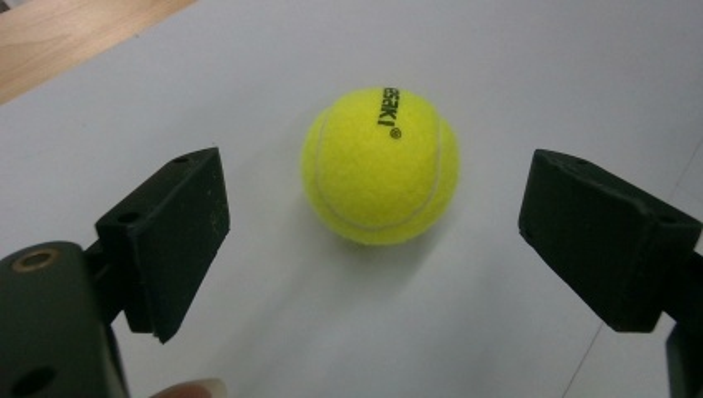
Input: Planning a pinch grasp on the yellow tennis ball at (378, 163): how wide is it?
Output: 6.2 cm
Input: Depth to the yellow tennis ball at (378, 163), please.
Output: 12.5 cm
